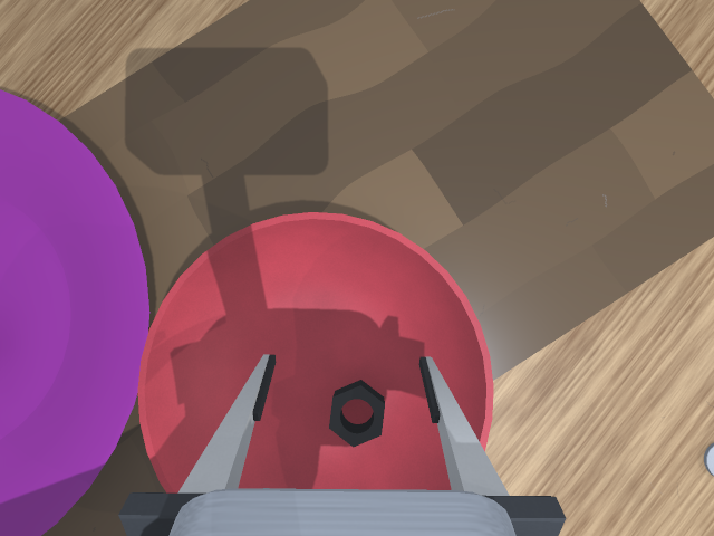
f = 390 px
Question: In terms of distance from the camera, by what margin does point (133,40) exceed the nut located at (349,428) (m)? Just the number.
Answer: 0.032

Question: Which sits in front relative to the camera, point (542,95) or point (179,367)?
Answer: point (179,367)

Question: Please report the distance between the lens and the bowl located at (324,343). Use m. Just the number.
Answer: 0.206

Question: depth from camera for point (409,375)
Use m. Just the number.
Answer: 0.201

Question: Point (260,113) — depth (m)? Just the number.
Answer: 0.220

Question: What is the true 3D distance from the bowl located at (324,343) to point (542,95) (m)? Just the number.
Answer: 0.181

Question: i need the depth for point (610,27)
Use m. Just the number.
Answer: 0.218

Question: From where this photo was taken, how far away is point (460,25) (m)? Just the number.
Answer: 0.220

